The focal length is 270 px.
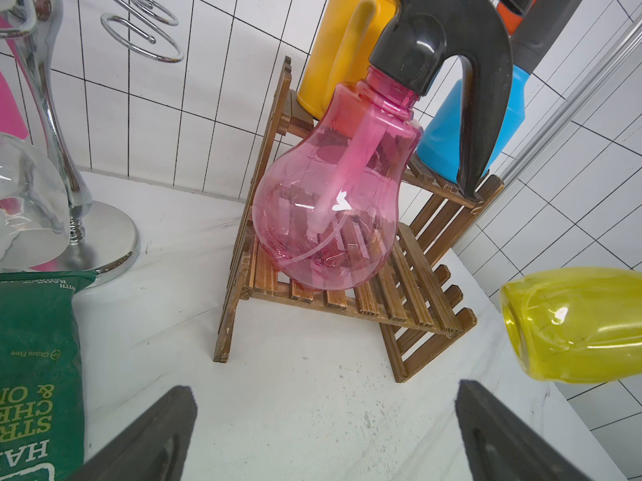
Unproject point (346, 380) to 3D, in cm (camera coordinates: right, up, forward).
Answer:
(3.8, -19.5, 39.9)

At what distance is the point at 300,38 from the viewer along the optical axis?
43.7cm

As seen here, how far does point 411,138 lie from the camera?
202 mm

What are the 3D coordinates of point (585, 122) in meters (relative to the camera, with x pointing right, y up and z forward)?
(0.628, 0.264, 0.659)

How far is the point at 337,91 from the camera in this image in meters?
0.20

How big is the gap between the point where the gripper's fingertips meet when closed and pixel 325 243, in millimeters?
149

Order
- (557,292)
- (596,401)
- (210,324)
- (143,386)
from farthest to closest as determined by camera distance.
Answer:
(596,401), (210,324), (143,386), (557,292)

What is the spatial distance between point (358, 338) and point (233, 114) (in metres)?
0.43

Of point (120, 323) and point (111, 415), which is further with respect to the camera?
point (120, 323)

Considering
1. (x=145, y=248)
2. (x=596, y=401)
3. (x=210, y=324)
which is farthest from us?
(x=596, y=401)

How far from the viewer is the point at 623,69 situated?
61.6 centimetres

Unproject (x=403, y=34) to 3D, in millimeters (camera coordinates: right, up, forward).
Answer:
(52, 123, 174)

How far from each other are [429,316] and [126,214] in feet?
1.55

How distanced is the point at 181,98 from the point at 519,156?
83.8cm

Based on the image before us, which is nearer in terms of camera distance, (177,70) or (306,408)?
(306,408)

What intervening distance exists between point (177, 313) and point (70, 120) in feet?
1.15

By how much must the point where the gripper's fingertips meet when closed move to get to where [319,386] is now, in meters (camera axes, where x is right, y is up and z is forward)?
(0.000, -0.140, 0.280)

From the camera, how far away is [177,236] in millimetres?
441

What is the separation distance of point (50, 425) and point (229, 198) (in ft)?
1.43

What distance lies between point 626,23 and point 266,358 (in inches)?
37.99

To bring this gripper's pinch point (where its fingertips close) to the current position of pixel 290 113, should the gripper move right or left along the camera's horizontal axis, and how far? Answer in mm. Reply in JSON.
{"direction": "left", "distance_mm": 28}

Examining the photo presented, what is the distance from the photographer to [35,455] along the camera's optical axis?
0.675 feet

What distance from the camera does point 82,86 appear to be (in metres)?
0.40

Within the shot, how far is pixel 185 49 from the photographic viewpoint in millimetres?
396

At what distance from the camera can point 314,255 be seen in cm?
23.9

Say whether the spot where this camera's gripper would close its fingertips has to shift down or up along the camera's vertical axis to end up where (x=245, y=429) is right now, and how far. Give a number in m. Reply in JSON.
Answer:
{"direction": "down", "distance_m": 0.150}

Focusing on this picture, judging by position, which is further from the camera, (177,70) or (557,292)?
(177,70)
